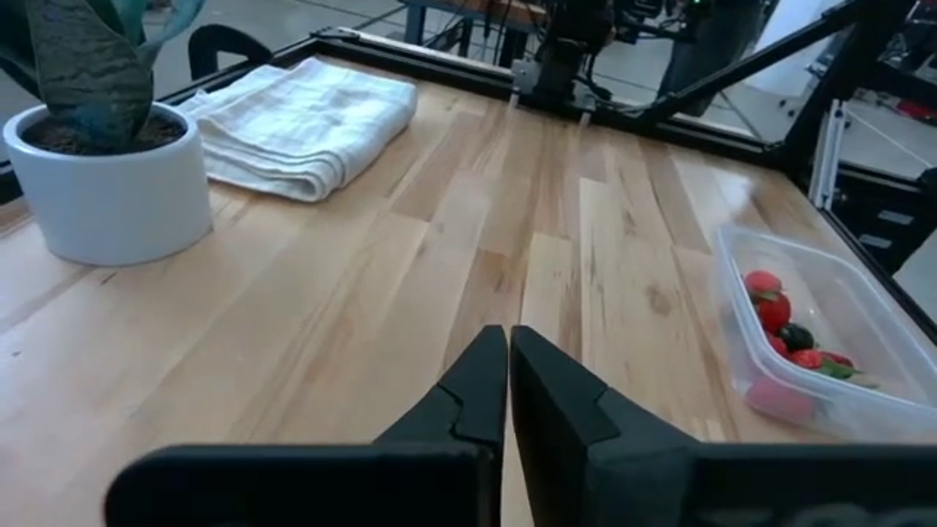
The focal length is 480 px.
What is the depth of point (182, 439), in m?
0.221
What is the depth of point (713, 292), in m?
0.408
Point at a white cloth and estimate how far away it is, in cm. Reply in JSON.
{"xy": [300, 123], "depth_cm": 45.9}
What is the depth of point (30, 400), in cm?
22.2
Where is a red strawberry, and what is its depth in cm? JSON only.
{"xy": [772, 397], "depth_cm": 29.3}
